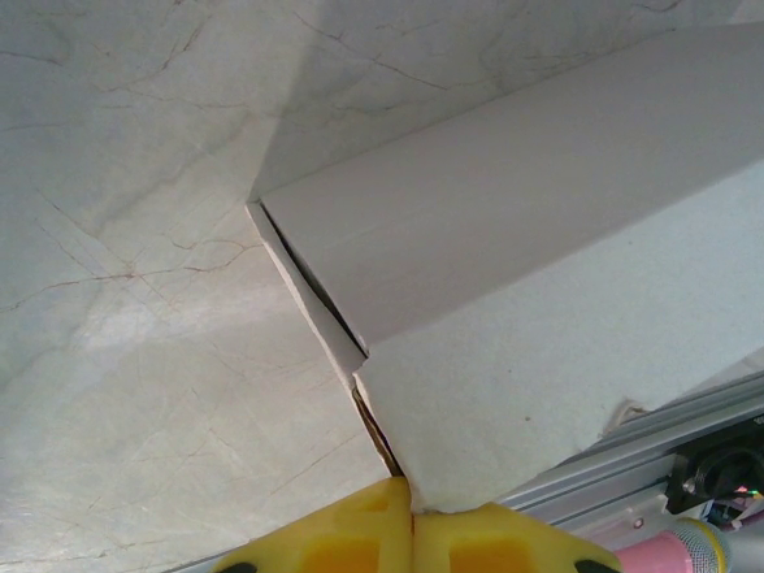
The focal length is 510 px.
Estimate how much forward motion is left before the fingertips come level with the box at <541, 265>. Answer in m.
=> approximately 0.009 meters
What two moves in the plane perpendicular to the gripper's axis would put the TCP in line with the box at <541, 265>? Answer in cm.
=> right: 2.0 centimeters / up: 4.3 centimeters
